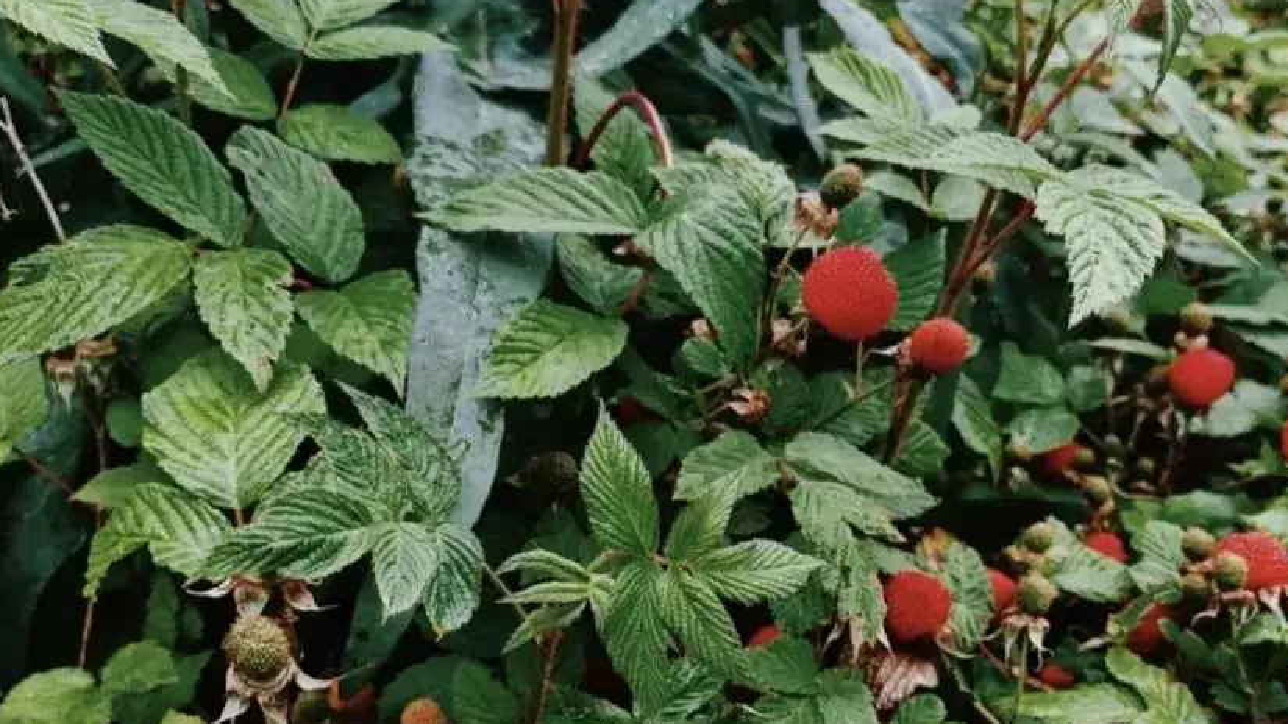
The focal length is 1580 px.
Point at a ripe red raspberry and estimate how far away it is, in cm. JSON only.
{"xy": [850, 292], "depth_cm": 33.3}
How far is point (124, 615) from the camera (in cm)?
38.8
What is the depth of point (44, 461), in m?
0.381
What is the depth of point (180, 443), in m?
0.327
